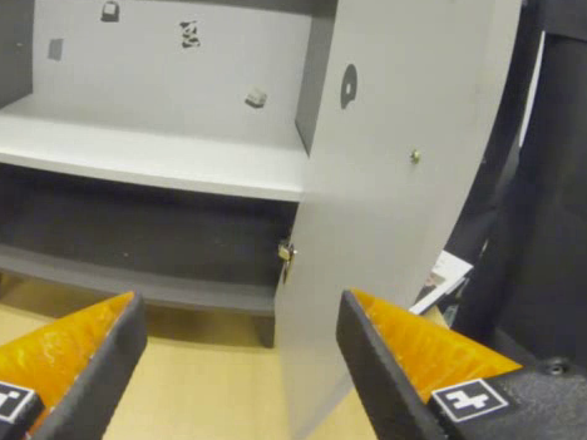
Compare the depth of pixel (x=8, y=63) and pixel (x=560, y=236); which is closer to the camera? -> pixel (x=8, y=63)
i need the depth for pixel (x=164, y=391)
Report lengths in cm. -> 51.0 cm
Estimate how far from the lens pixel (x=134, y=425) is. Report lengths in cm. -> 45.2 cm
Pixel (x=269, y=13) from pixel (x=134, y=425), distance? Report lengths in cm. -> 73.9 cm
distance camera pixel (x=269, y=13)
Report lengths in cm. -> 57.4 cm
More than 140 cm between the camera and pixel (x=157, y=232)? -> no
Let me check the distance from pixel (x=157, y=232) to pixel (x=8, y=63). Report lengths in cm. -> 41.2 cm
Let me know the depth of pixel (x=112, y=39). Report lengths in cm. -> 56.2 cm
